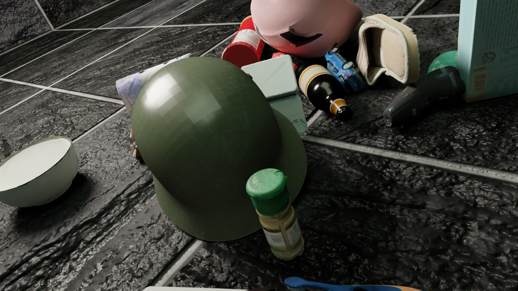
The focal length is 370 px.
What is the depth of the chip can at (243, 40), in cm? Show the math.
Opposite edges: (251, 16), (224, 59)
Physical size across the line of sight ≈ 12.6 cm
Size in the image = √((251 - 224)² + (59 - 16)²) = 51 px
Distance = focal length · physical size / size in the image = 370 · 12.6 / 51 = 91.4 cm
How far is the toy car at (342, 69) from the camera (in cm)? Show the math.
Opposite edges: (328, 51), (360, 90)
Physical size across the line of sight ≈ 9.5 cm
Size in the image = √((360 - 328)² + (90 - 51)²) = 50 px
Distance = focal length · physical size / size in the image = 370 · 9.5 / 50 = 70.3 cm
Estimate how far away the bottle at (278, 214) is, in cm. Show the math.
Opposite edges: (260, 170), (296, 257)
Physical size across the line of sight ≈ 10.2 cm
Size in the image = √((296 - 260)² + (257 - 170)²) = 94 px
Distance = focal length · physical size / size in the image = 370 · 10.2 / 94 = 40.1 cm
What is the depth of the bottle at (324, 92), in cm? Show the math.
Opposite edges: (298, 65), (351, 118)
Physical size across the line of sight ≈ 13.0 cm
Size in the image = √((351 - 298)² + (118 - 65)²) = 75 px
Distance = focal length · physical size / size in the image = 370 · 13.0 / 75 = 64.1 cm
